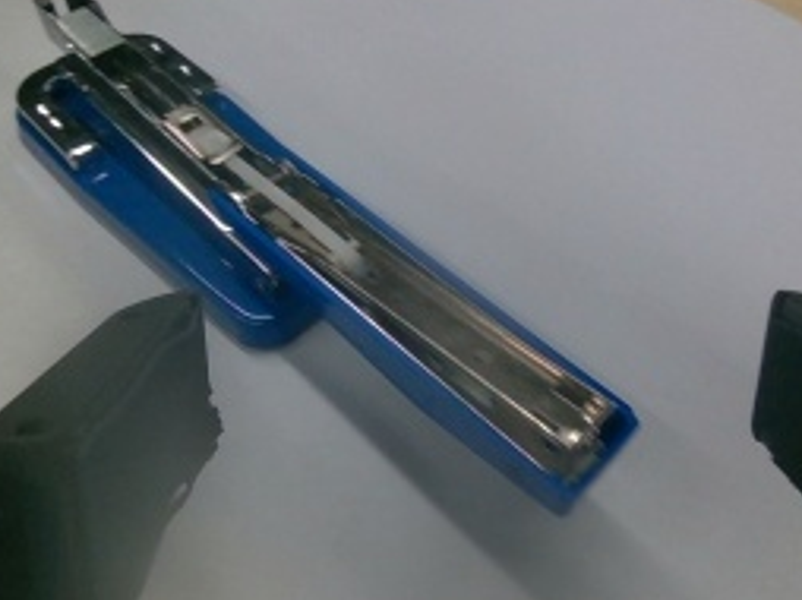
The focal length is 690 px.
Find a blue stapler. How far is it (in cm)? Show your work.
Location: (225, 210)
Opposite edges: (237, 339), (348, 198)
Span in the image = √((348 - 237)² + (339 - 198)²) = 179 px
Actual span ≈ 4.7 cm
Distance from the camera = focal length × actual span / span in the image = 690 × 4.7 / 179 = 18.1 cm
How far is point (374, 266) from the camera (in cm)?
15.9
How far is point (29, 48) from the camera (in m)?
0.259
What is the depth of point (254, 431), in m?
0.169
